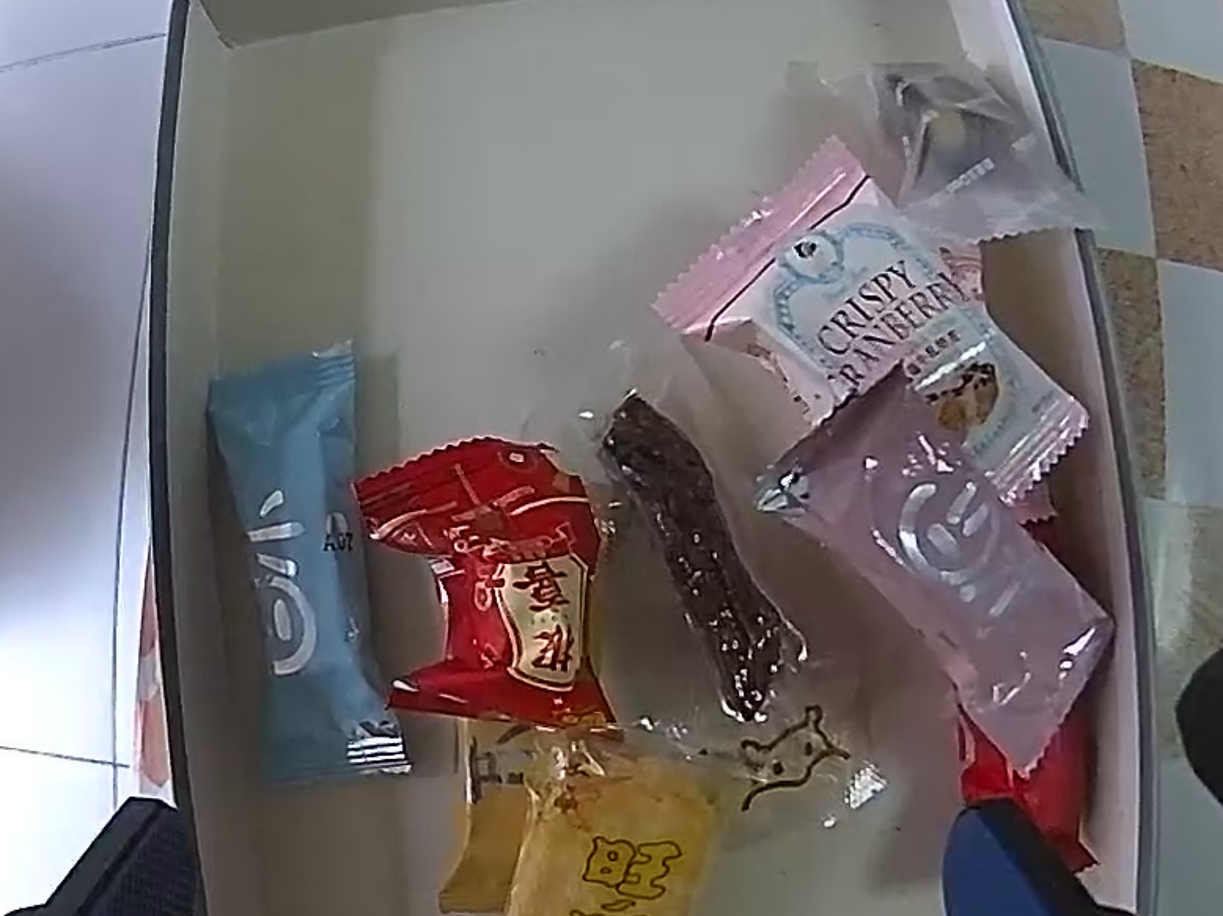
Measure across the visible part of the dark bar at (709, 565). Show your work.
Actual span ≈ 7.0 cm
Edge pixels: (626, 396), (774, 696)
Span in pixels = √((774 - 626)² + (696 - 396)²) = 335 px
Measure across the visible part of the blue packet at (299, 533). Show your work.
Actual span ≈ 9.6 cm
Edge pixels: (277, 359), (331, 778)
Span in pixels = √((331 - 277)² + (778 - 359)²) = 422 px
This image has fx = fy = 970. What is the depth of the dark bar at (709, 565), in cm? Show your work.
Distance from the camera = focal length · actual span / span in pixels = 970 · 7.0 / 335 = 20.3 cm
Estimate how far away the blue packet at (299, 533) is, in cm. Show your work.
Distance from the camera = focal length · actual span / span in pixels = 970 · 9.6 / 422 = 22.1 cm
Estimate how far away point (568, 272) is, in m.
0.220
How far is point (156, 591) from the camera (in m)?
0.187
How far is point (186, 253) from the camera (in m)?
0.207
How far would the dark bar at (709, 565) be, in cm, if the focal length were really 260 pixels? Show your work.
Distance from the camera = focal length · actual span / span in pixels = 260 · 7.0 / 335 = 5.4 cm
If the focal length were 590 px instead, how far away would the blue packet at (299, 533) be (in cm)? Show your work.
Distance from the camera = focal length · actual span / span in pixels = 590 · 9.6 / 422 = 13.4 cm
